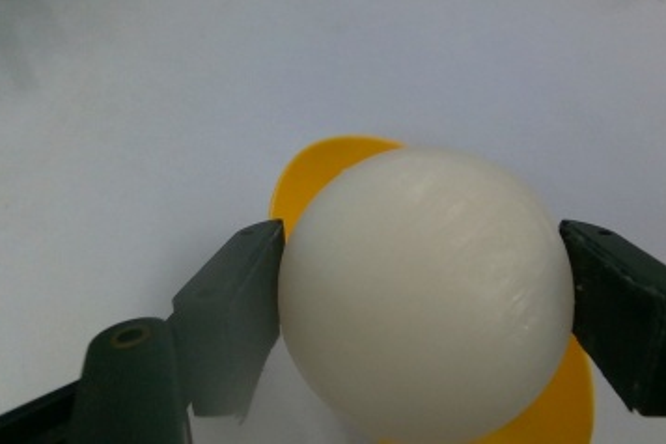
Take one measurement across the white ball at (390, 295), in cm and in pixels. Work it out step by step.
True span ≈ 6.0 cm
Opposite edges: (280, 295), (571, 295)
Span in the image = 571 − 280 = 291 px
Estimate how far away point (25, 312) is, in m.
0.191
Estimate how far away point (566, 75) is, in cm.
22.3
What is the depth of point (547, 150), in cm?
20.5
